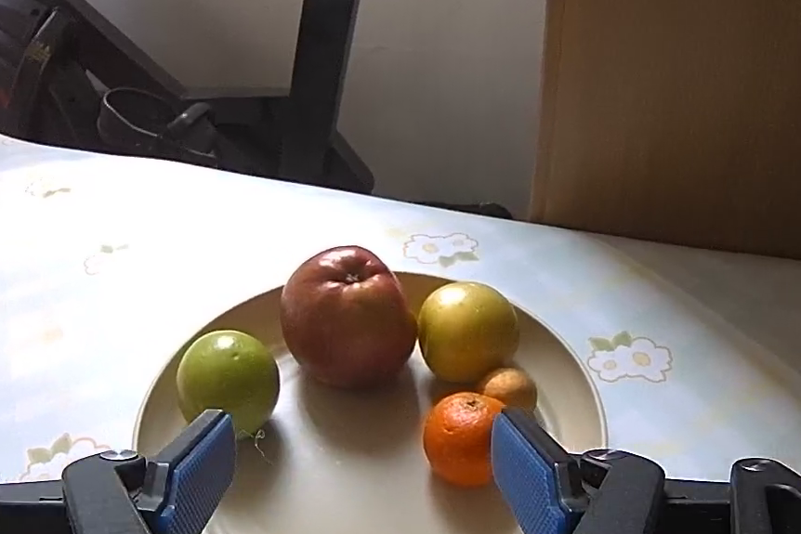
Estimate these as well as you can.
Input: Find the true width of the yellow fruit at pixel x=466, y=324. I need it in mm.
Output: 45 millimetres
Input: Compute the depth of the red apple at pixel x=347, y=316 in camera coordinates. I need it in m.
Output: 0.293 metres
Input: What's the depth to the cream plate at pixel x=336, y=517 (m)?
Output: 0.266 metres
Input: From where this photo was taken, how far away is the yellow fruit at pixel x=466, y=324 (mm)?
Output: 298 millimetres
